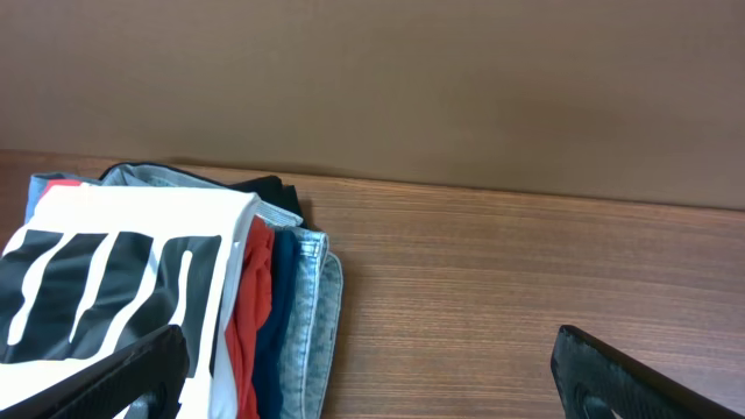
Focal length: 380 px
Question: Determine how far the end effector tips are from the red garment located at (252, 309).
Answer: 0.188 metres.

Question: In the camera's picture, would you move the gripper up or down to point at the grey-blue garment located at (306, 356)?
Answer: Down.

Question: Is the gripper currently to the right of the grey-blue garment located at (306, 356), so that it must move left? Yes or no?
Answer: Yes.

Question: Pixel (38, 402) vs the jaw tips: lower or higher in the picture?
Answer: Lower.

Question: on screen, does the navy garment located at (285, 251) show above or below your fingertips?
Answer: Above.

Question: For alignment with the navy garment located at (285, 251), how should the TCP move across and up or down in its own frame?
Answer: Left by 0.069 metres, then down by 0.091 metres.

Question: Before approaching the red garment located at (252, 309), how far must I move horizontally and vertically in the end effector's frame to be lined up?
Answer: Left by 0.083 metres, then down by 0.104 metres.

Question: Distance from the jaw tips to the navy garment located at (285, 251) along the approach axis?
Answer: 0.185 metres.

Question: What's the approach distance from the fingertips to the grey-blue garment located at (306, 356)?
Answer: 0.142 metres.

